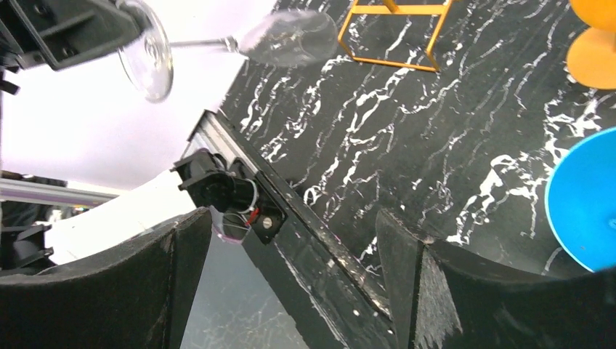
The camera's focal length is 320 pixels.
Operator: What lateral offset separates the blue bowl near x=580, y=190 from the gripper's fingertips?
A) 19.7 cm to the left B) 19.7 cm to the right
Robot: B) 19.7 cm to the right
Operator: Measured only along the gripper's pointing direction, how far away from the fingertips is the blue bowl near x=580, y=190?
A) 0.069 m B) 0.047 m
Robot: B) 0.047 m
